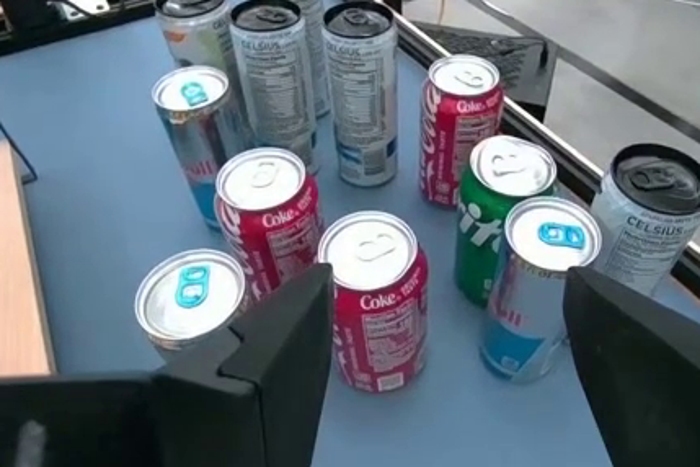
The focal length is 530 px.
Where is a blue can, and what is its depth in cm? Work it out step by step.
Location: (198, 108)
Opposite edges: (178, 157), (238, 132)
Size in the image = √((238 - 178)² + (157 - 132)²) = 65 px
Actual size ≈ 4.7 cm
Distance from the camera = focal length · actual size / size in the image = 530 · 4.7 / 65 = 38.3 cm
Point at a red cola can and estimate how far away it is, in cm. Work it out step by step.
Location: (266, 203)
Opposite edges: (225, 238), (318, 195)
Size in the image = √((318 - 225)² + (238 - 195)²) = 102 px
Actual size ≈ 6.3 cm
Distance from the camera = focal length · actual size / size in the image = 530 · 6.3 / 102 = 32.7 cm
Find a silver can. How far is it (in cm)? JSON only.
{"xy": [361, 40], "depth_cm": 38.2}
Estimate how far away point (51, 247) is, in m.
0.44
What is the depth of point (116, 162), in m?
0.51
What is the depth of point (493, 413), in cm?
35.1
